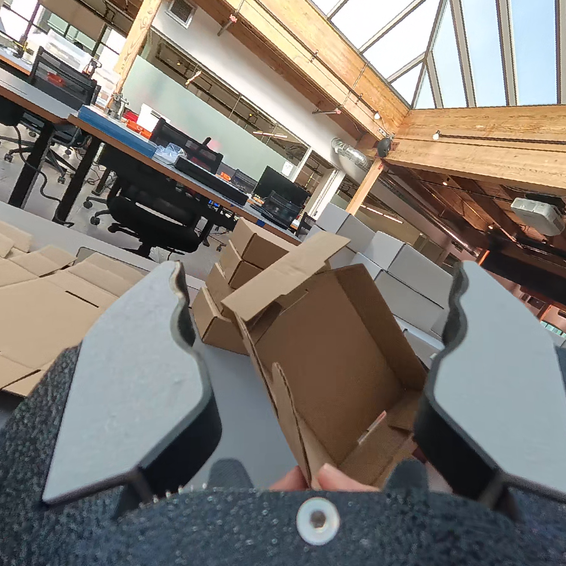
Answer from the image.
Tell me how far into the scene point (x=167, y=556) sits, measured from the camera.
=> 4.7 centimeters
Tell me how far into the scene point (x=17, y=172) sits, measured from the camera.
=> 315.1 centimeters
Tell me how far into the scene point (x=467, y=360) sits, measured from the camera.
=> 7.5 centimeters
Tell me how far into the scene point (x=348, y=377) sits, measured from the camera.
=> 31.5 centimeters
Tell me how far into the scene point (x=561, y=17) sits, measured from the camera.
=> 389.0 centimeters
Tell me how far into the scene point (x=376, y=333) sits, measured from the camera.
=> 33.6 centimeters
